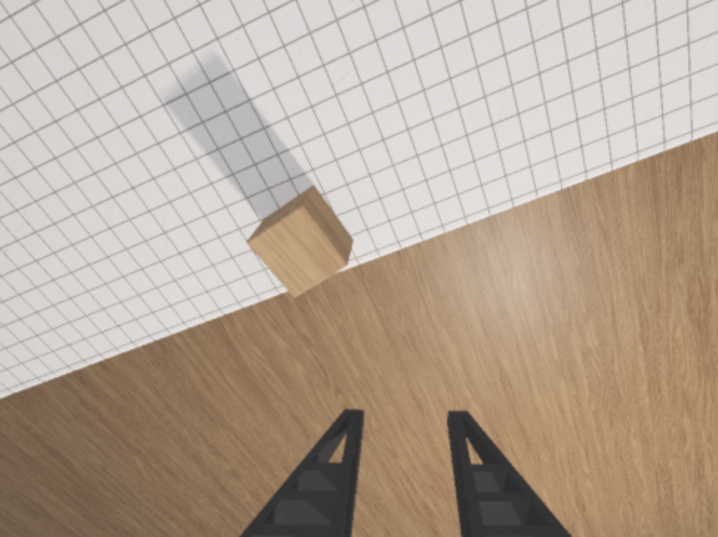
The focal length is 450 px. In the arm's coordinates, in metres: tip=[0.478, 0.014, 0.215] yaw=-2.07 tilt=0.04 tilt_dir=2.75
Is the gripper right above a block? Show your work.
Block: pixel (302, 241)
Going straight down, the gripper lands at: (402, 198)
Gap right in the picture ≈ -0.055 m
Gap up in the picture ≈ -0.013 m
Picture right, in the arm's axes = (cos(yaw), sin(yaw)) = (cos(-2.07), sin(-2.07)) = (-0.479, -0.878)
Picture up, in the arm's axes = (-sin(yaw), cos(yaw)) = (0.878, -0.479)
Move = gap right × picture right + gap up × picture up = -0.055 × (-0.479, -0.878) + (-0.013) × (0.878, -0.479) = (0.015, 0.055) m
Goal = tip + move = (0.478, 0.014) + (0.015, 0.055) = (0.493, 0.069) m
Length of the move = √(0.015² + 0.055²) = 0.057 m
Lined up (within 0.02 m)? 0.057 ≥ 0.02, so no
